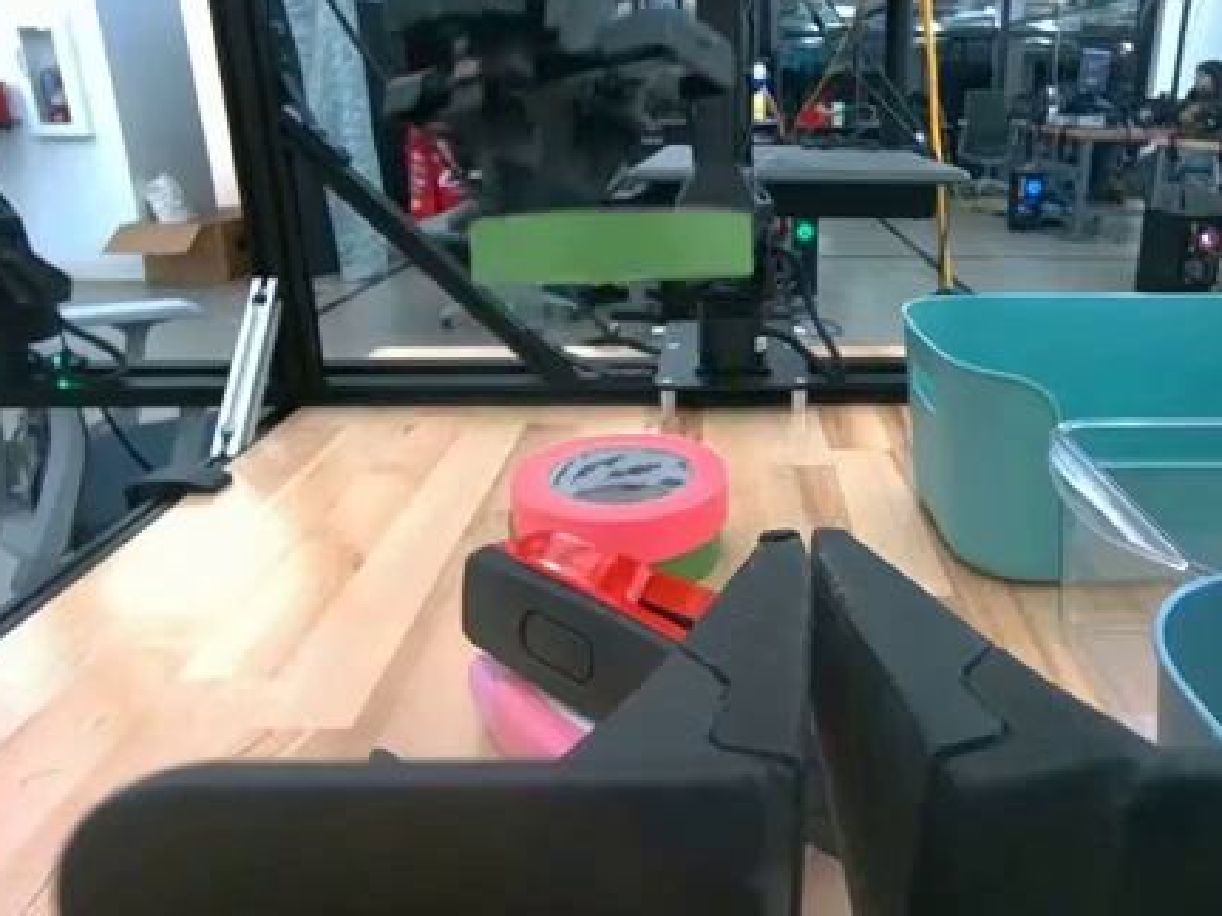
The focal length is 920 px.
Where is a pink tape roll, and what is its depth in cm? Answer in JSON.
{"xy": [622, 489], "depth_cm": 49.3}
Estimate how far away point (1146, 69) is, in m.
4.43
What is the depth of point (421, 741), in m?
0.38
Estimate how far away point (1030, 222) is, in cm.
500.2
